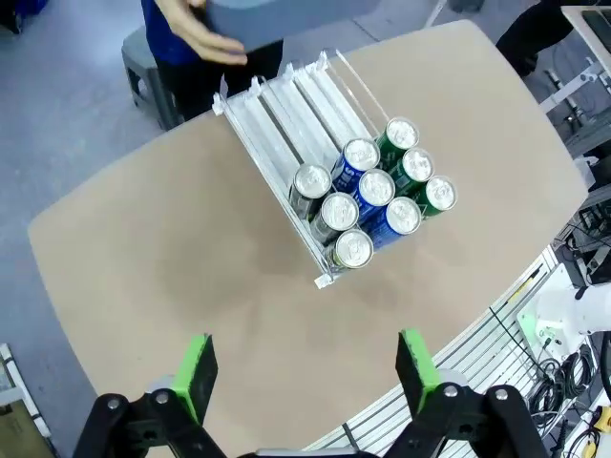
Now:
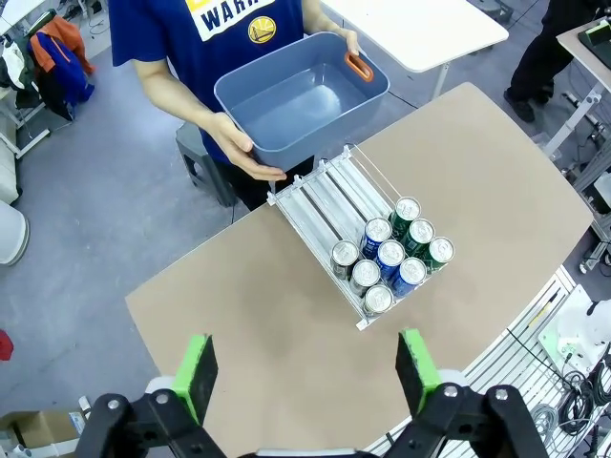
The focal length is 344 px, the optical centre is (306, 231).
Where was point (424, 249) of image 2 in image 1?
[415, 190]
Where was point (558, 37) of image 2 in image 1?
[563, 8]
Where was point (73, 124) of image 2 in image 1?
[19, 37]
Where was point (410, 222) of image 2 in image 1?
[403, 151]
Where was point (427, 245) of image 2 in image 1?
[422, 185]
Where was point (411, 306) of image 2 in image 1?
[386, 264]
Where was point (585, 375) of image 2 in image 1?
[560, 364]
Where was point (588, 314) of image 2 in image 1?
[577, 298]
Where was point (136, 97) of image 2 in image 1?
[90, 11]
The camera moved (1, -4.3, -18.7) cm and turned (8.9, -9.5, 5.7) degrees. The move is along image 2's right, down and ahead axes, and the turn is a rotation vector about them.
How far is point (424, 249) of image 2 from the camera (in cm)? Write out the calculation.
Match in image 1: (415, 190)
Lens distortion: small
Without the rotation = (415, 190) rotated by (-8.9, 9.5, -5.7) degrees = (478, 228)
Disparity in x = 478 - 424 = 54 px
Pixels from centre = 478 - 306 = 172 px
Depth = (focal length * move right - pixels from centre * move ahead) / disparity = (344 * 1 - 172 * (-18.7)) / 54 = (344 - (-3216.4)) / 54 = 3560.4 / 54 = 65.9 cm
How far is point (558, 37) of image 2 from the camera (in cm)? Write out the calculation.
Match in image 1: (563, 8)
Lens distortion: too large to triangulate
Estimated depth ~ 110.4 cm
